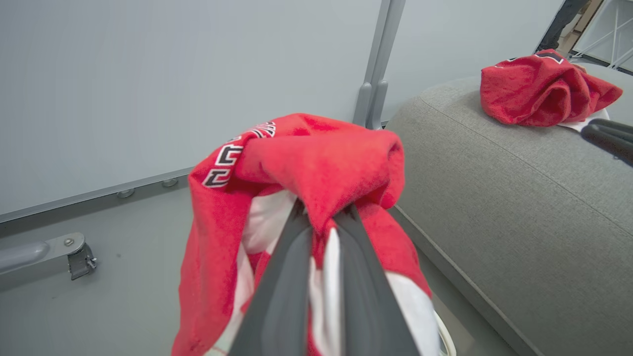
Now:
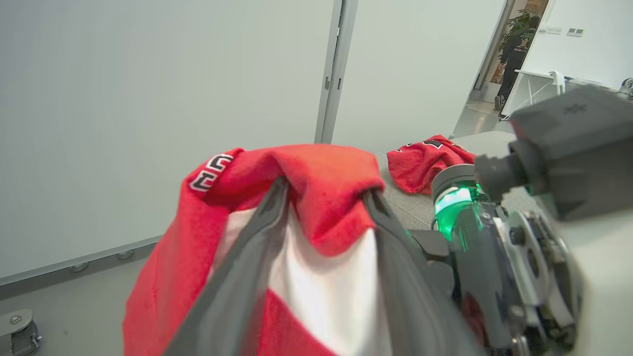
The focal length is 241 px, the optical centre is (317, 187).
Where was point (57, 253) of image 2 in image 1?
[101, 178]
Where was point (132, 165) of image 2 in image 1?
[167, 82]
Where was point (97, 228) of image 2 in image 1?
[138, 153]
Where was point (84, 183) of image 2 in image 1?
[119, 102]
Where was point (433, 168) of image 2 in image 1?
[551, 89]
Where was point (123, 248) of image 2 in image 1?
[166, 176]
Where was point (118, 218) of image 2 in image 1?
[158, 143]
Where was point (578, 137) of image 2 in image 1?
moved
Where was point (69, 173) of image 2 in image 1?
[102, 89]
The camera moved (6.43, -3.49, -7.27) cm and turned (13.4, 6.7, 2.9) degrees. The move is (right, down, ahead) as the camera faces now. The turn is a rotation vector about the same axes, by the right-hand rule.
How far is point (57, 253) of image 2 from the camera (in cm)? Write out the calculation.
Match in image 1: (101, 178)
Lens distortion: too large to triangulate
Estimated depth ≈ 54.3 cm
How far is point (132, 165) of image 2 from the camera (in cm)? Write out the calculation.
Match in image 1: (167, 82)
Lens distortion: too large to triangulate
Estimated depth ≈ 55.4 cm
